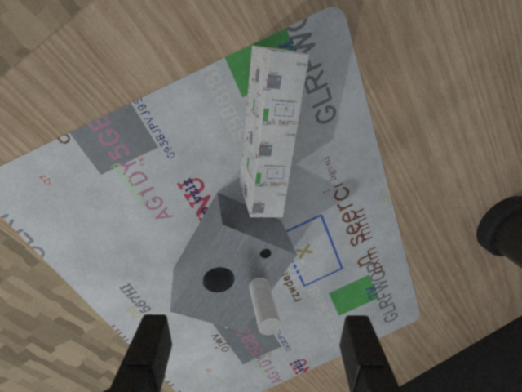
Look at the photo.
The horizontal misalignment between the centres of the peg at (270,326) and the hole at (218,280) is 4 cm.
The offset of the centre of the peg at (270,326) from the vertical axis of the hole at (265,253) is 4 cm.
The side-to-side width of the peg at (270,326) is 2 cm.
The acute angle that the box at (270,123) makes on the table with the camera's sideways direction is 83 degrees.
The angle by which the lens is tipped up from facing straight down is 28 degrees.
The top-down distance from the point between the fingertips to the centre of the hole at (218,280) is 12 cm.
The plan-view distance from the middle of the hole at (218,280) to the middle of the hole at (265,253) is 6 cm.
